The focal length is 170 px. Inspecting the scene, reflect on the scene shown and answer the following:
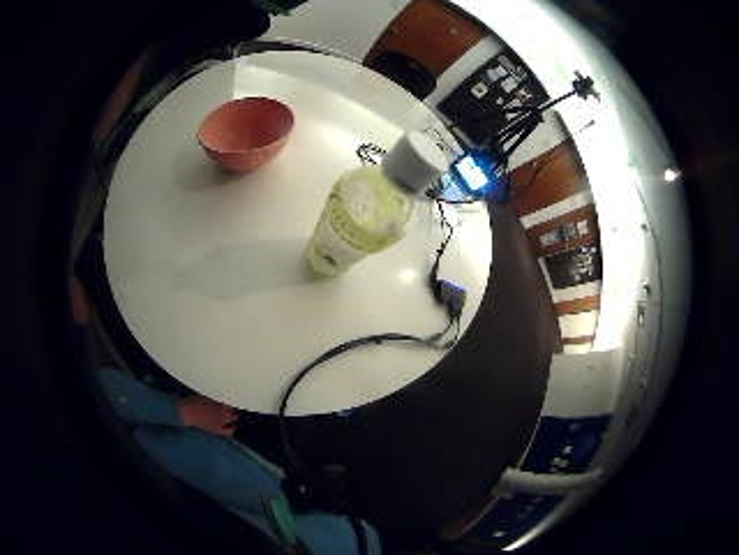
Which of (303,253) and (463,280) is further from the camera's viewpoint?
(463,280)

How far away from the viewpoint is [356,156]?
34.0 centimetres

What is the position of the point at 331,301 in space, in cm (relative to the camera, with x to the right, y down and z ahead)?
(-6.2, 4.9, 24.3)

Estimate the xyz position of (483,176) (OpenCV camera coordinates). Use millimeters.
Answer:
(342, -285, 452)

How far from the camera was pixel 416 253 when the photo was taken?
346 millimetres

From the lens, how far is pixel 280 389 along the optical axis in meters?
0.177

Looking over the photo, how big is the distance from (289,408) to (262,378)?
0.187 ft

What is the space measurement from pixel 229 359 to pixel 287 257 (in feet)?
0.519

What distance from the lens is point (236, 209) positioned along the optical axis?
8.20 inches

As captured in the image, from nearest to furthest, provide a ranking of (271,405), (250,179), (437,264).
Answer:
(271,405)
(250,179)
(437,264)

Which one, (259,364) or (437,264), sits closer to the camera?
(259,364)

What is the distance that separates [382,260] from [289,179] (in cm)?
21.4

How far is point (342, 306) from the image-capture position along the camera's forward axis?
0.816 feet

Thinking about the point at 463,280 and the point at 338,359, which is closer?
the point at 338,359

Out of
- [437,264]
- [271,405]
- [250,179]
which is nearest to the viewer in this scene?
[271,405]

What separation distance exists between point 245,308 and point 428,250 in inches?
13.45

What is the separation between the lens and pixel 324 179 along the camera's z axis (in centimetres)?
28.9

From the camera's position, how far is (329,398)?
20.4cm

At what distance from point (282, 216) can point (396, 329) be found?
255 mm

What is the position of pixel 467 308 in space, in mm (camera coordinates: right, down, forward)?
(221, 99, 381)

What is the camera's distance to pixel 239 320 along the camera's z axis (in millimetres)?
179

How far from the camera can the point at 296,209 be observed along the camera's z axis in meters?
0.252

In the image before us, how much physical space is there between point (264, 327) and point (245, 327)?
2.5 centimetres
